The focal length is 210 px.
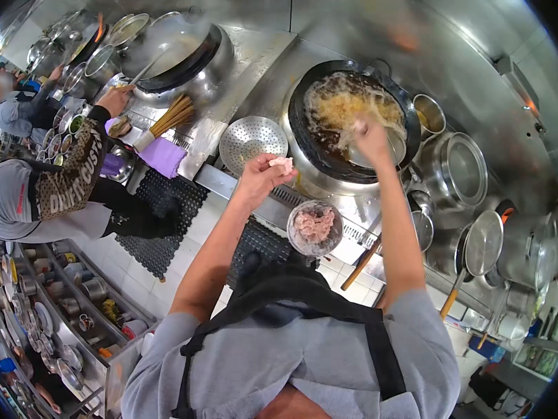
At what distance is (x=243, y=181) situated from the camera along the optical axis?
1.472ft

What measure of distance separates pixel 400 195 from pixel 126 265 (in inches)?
69.81

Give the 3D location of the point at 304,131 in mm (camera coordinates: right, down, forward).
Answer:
(83, -246, 647)

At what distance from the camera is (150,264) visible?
4.410 feet

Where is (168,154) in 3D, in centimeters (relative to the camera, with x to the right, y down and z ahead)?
(-40.3, -20.2, 68.8)

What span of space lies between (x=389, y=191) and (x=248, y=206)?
30.2cm

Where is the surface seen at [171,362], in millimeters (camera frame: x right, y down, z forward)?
(-129, 188, 186)

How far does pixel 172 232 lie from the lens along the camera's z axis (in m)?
1.357

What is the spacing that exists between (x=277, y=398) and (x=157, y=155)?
801 millimetres

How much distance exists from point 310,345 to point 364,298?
133.5cm

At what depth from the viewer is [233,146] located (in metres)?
0.748

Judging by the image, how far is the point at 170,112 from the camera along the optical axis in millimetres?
692

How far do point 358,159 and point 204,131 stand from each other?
0.542m

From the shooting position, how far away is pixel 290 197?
778mm

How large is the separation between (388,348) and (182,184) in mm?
1489

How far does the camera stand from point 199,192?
1433 mm

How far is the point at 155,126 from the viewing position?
26.67 inches

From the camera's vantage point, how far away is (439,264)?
0.652 metres
